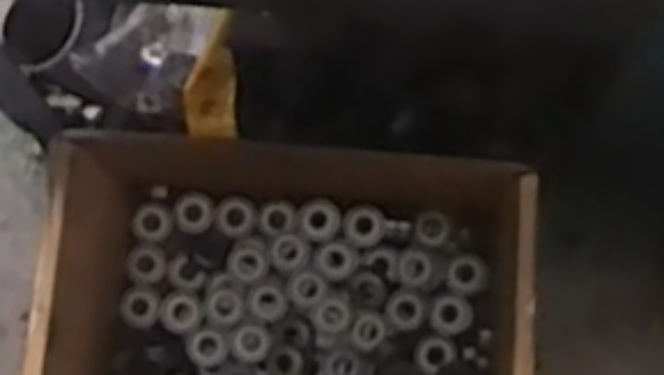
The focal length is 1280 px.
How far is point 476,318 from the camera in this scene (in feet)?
3.00

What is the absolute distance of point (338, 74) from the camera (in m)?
0.91

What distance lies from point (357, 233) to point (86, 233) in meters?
0.21

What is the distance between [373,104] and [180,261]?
18.3cm

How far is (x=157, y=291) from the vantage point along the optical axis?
95.3 centimetres

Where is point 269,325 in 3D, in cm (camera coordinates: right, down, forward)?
(-4.5, 10.1, 94.5)

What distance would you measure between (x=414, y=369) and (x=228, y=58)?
26.1 cm

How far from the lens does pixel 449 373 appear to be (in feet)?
2.99

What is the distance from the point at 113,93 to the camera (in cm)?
94.1

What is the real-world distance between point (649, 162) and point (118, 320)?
1.392 ft

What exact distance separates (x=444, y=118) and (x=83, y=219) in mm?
279

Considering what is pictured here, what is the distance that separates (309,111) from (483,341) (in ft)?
0.69

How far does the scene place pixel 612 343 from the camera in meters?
1.00

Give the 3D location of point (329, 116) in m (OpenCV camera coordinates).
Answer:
(-0.002, -0.053, 0.950)

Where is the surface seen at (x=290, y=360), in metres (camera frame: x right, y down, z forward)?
(-0.030, 0.125, 0.939)

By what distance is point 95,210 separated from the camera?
842 mm

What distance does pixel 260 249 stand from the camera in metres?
0.95

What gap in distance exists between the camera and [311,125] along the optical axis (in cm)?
95.4
